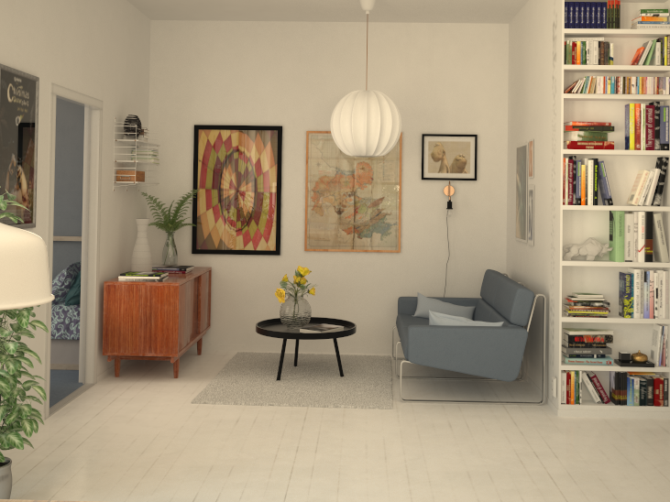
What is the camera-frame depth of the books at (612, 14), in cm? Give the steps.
Edge pixels: (612, 0), (612, 28)
Actual size parallel to the image plane ≈ 19.0 cm
Size in the image = 28 - 0 = 28 px
Focal length ≈ 810 px
Depth = focal length * actual size / size in the image = 810 * 19.0 / 28 = 549.6 cm
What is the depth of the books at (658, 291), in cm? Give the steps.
Edge pixels: (657, 270), (658, 319)
Actual size parallel to the image plane ≈ 31.3 cm
Size in the image = sqrt((658 - 657)^2 + (319 - 270)^2) = 49 px
Depth = focal length * actual size / size in the image = 810 * 31.3 / 49 = 517.4 cm
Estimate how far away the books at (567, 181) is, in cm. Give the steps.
Edge pixels: (567, 157), (566, 203)
Actual size parallel to the image plane ≈ 29.7 cm
Size in the image = sqrt((567 - 566)^2 + (203 - 157)^2) = 46 px
Depth = focal length * actual size / size in the image = 810 * 29.7 / 46 = 523.0 cm
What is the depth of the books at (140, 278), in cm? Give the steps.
Edge pixels: (117, 279), (167, 278)
Actual size parallel to the image plane ≈ 36.8 cm
Size in the image = sqrt((167 - 117)^2 + (279 - 278)^2) = 50 px
Depth = focal length * actual size / size in the image = 810 * 36.8 / 50 = 596.2 cm
